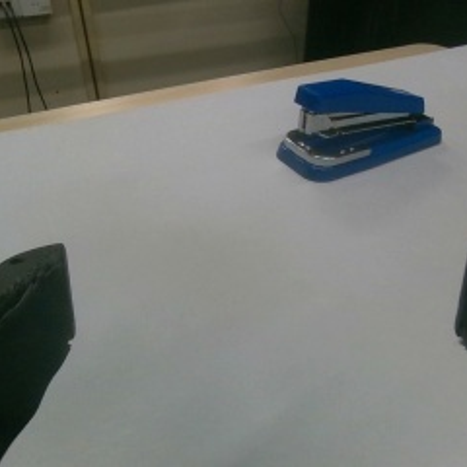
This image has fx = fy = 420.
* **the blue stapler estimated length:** 114 mm
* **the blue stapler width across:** 65 mm
